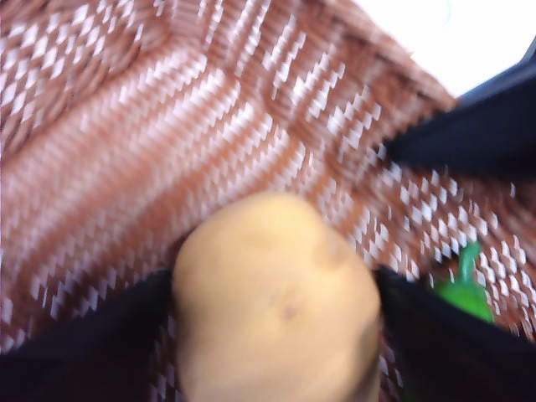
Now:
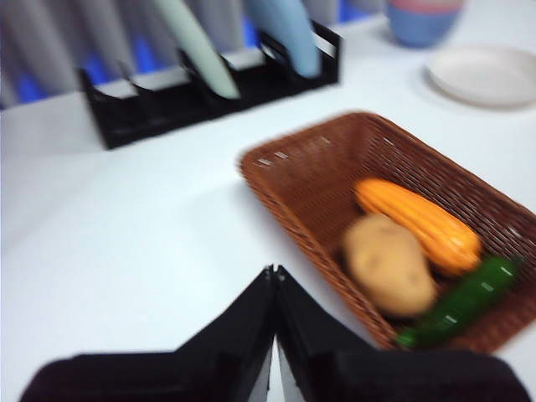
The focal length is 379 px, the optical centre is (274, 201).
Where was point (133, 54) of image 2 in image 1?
out of view
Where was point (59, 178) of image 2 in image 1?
out of view
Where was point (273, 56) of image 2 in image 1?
out of view
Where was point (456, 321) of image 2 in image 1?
out of view
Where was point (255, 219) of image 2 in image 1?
out of view
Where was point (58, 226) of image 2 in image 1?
out of view
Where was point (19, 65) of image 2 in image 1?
out of view
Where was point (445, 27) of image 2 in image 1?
out of view
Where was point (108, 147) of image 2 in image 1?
out of view
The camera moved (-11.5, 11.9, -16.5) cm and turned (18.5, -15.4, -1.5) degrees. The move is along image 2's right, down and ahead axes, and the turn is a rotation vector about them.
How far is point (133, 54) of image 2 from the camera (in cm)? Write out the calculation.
In image 1: out of view, so can't triangulate
Depth ≈ 72.2 cm
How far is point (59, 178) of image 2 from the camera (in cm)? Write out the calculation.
In image 1: out of view, so can't triangulate
Depth ≈ 51.1 cm
